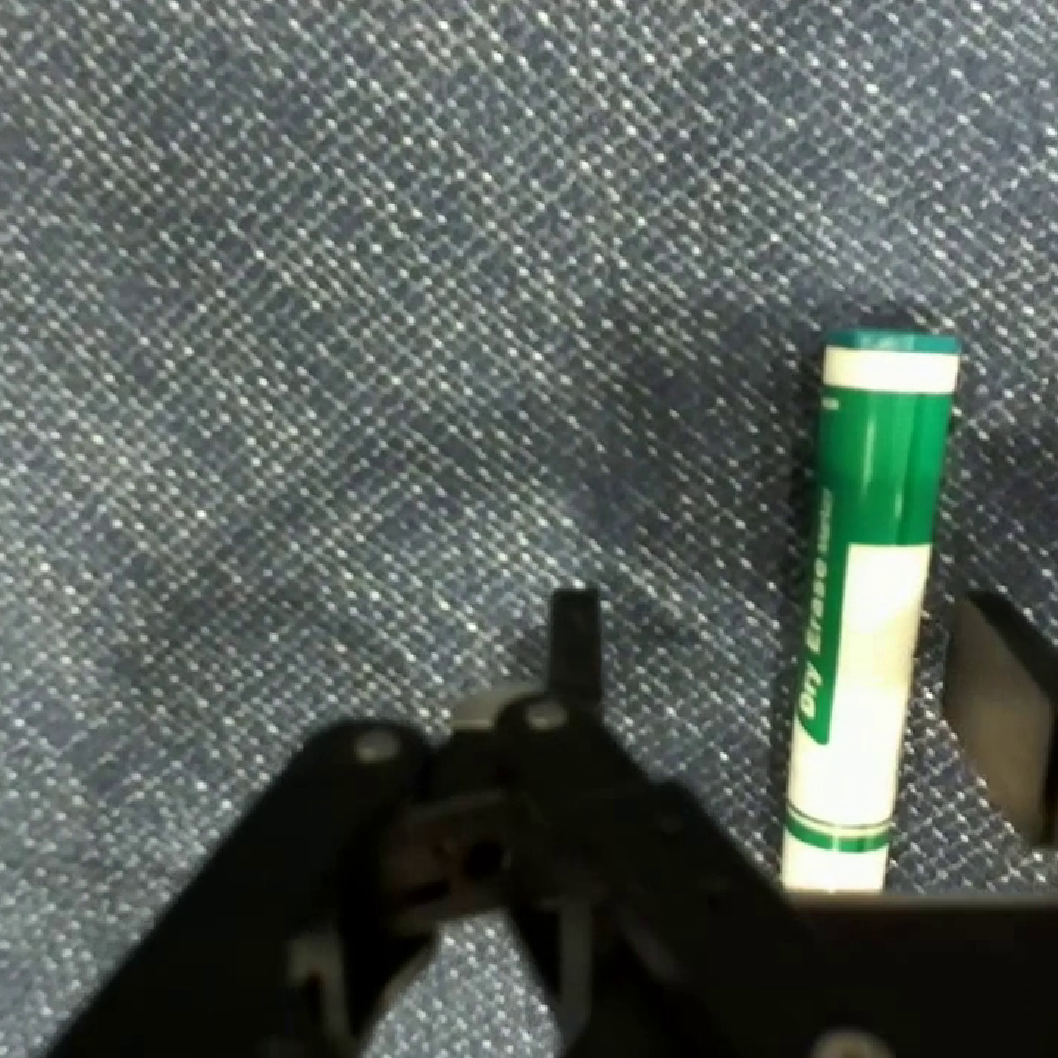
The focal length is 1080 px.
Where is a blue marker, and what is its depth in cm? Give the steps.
Position in the image: (869, 589)
Edge pixels: (811, 606), (920, 617)
Size in the image = sqrt((920 - 811)**2 + (617 - 606)**2) = 110 px
Real size ~ 1.7 cm
Depth = focal length * real size / size in the image = 1080 * 1.7 / 110 = 16.7 cm
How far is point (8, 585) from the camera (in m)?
0.194
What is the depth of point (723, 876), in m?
0.090
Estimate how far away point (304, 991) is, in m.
0.088
